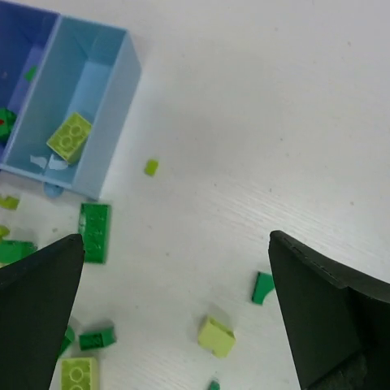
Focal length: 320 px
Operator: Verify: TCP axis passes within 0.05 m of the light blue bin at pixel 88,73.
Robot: no
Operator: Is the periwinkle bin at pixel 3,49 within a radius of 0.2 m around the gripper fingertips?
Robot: no
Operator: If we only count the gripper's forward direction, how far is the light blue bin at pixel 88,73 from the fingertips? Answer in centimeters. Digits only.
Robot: 28.0
